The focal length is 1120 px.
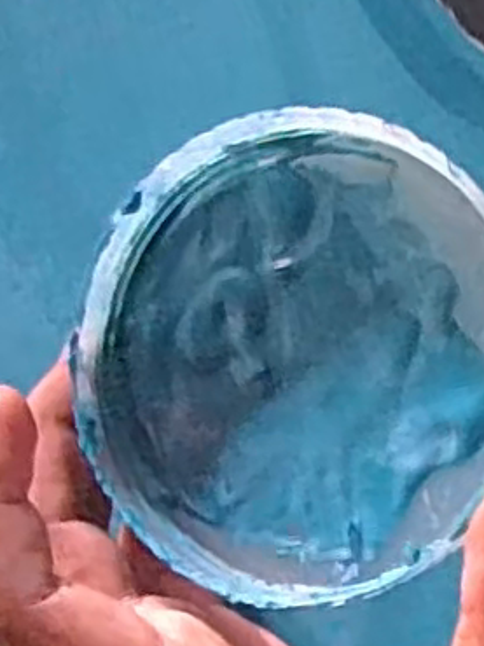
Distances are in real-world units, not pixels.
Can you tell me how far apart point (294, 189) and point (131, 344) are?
4.7 centimetres

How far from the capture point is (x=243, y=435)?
0.227m

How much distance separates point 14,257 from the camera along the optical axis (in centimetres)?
28.3

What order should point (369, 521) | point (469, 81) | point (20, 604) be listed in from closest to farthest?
point (20, 604)
point (369, 521)
point (469, 81)

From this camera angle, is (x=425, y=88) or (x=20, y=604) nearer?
(x=20, y=604)

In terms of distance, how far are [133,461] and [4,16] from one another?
124mm

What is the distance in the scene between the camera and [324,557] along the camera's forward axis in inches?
8.53

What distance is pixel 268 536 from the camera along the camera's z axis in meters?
0.223

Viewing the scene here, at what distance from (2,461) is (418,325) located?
8.2 cm

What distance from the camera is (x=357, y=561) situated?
0.705ft

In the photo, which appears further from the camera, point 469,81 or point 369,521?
point 469,81

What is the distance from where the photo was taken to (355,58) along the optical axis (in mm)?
273

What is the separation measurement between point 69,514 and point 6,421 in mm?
30

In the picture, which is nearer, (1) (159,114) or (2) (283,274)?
(2) (283,274)

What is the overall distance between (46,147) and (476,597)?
0.160 meters

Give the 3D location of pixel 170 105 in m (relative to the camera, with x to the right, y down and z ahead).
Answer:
(-0.018, -0.053, 0.281)

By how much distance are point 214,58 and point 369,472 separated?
0.117 meters

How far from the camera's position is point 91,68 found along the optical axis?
28.4cm

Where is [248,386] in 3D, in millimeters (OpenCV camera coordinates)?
(1, 13, 227)

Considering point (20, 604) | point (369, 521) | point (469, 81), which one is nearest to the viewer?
point (20, 604)

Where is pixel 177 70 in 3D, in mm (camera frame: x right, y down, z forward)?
(-16, -61, 280)

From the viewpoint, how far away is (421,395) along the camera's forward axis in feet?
0.699

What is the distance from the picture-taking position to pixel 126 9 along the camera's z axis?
283mm
